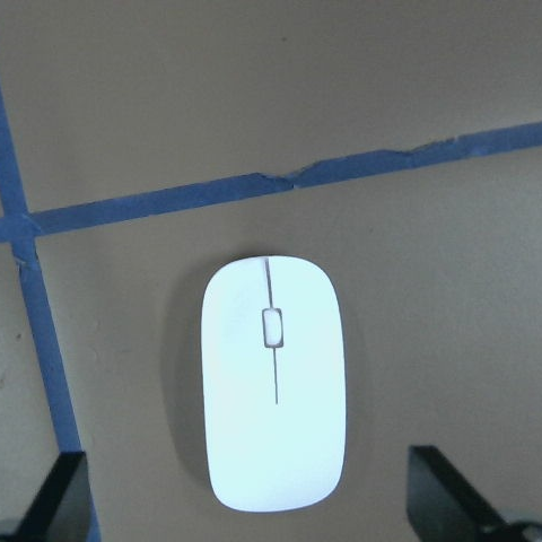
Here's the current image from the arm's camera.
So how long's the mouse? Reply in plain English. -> around 11.1 centimetres
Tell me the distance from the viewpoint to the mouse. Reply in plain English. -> Maybe 20.5 centimetres.
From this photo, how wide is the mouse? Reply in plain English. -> About 5.6 centimetres, judging by the image.
